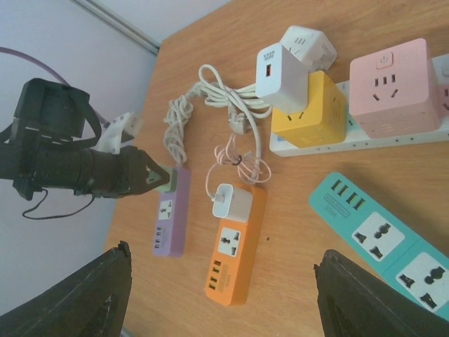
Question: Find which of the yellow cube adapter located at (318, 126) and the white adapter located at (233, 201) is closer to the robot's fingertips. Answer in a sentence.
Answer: Between the yellow cube adapter located at (318, 126) and the white adapter located at (233, 201), the closer to the fingers is the yellow cube adapter.

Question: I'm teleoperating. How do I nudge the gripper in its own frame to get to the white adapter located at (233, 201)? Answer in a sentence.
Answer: In the end effector's own frame, reaching the white adapter located at (233, 201) takes a move of 1.0 cm to the right, 11.4 cm down and 21.5 cm forward.

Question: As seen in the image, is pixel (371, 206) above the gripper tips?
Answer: Yes.

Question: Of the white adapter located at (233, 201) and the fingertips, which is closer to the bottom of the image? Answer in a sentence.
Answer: The fingertips are closer to the bottom edge than the white adapter located at (233, 201).

